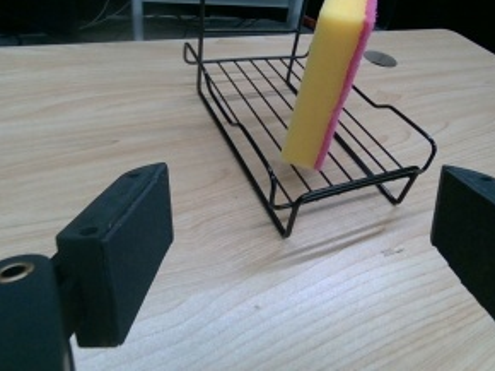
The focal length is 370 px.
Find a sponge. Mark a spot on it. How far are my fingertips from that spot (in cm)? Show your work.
Where the fingertips would meet: at (298, 190), depth ≈ 11.4 cm
Sponge: at (347, 14), depth ≈ 19.8 cm
Forward = object depth - fingertip depth = 19.8 - 11.4 = 8.4 cm
Right of the fingertips ≈ 3.4 cm
Down from the fingertips ≈ -8.9 cm
Distance = √(forward² + right² + down²) = √(8.4² + 3.4² + (-8.9)²) = 12.7 cm
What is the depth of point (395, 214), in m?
0.30
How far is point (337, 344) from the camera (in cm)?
21.3
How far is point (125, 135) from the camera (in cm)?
31.2
